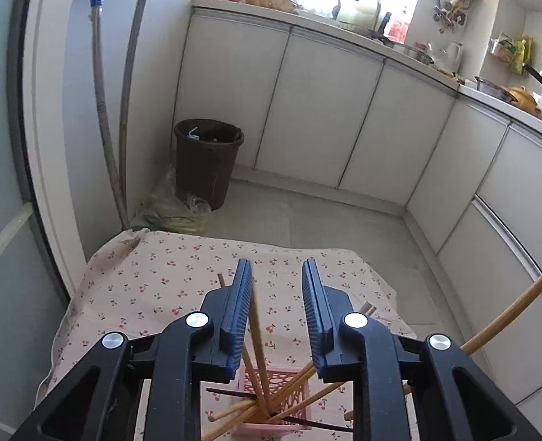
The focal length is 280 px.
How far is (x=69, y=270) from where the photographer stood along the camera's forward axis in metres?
0.356

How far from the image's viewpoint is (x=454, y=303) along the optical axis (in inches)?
34.63

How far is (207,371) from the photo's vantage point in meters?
0.069

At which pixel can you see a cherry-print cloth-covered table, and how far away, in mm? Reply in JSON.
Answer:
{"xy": [143, 284], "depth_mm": 437}

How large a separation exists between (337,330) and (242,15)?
43.92 inches

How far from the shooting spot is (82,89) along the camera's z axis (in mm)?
415

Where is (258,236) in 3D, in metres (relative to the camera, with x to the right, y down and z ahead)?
(-0.045, 0.061, 1.029)

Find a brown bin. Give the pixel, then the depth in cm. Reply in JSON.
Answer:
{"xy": [208, 157], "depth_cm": 90.3}

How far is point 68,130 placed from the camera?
1.361ft

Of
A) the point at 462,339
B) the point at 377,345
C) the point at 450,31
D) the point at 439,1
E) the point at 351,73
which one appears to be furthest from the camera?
the point at 450,31

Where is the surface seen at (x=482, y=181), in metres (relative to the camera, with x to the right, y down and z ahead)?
(0.788, -0.132, 0.809)

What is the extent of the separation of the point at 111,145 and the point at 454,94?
1.323 meters

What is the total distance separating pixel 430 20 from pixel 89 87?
181.1cm

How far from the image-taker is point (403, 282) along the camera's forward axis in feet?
3.283

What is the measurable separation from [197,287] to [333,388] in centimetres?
29.8

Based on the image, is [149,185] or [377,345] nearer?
[377,345]

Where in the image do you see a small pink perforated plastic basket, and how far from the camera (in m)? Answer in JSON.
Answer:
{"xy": [278, 399], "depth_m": 0.270}

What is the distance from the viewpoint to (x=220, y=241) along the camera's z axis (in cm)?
56.5

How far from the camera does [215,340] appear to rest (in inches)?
3.05

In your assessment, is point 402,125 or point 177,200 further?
point 402,125
